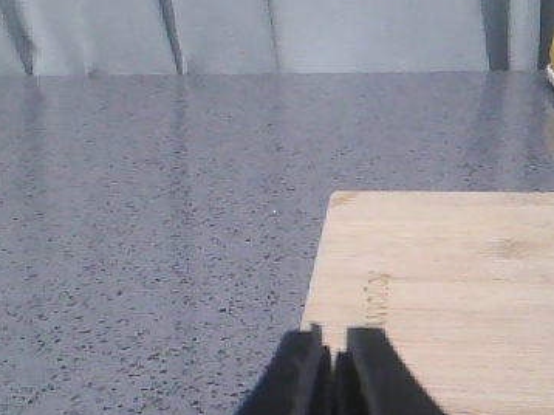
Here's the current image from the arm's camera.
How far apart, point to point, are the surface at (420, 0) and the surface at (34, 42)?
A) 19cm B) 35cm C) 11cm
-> B
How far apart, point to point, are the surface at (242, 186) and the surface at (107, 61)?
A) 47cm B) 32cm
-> B
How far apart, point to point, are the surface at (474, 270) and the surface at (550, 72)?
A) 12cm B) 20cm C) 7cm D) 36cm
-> D
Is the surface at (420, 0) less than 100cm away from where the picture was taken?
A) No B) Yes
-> B
